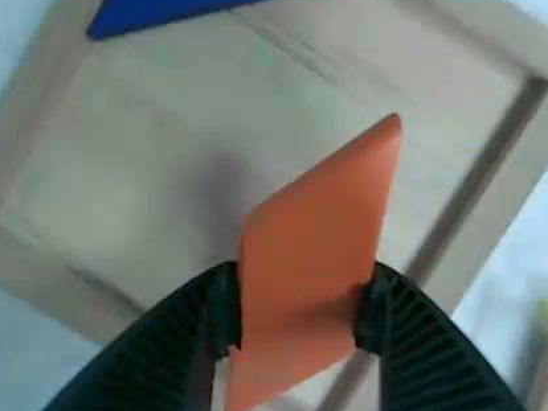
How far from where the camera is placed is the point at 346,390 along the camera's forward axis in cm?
17.4

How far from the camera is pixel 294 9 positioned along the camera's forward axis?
0.541ft

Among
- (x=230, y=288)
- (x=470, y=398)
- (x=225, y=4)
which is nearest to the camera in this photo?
(x=470, y=398)

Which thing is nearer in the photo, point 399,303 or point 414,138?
point 399,303

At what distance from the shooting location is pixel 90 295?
18.0cm

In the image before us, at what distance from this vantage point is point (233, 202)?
172 millimetres

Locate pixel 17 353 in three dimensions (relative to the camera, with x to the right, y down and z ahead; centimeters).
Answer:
(-7.7, 4.5, 18.6)

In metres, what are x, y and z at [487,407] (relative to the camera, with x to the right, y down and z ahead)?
(0.031, 0.029, 0.088)

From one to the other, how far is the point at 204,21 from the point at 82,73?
0.124 feet

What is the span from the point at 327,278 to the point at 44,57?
108 millimetres

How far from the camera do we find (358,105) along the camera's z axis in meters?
0.17

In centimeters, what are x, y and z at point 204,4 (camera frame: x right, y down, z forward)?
(-1.9, -5.4, 16.0)

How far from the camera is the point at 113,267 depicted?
0.18 metres

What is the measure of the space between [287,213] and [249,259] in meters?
0.01

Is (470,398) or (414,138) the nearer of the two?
(470,398)

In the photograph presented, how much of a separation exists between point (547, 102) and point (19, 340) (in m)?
0.17

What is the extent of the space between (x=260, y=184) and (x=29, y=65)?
0.241 ft

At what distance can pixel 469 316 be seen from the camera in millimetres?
171

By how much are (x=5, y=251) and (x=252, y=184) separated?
76 millimetres

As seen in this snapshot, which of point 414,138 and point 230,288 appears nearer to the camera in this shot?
point 230,288

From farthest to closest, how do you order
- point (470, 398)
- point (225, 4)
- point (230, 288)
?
1. point (225, 4)
2. point (230, 288)
3. point (470, 398)

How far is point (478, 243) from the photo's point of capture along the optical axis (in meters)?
0.17

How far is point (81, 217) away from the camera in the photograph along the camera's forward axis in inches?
6.95
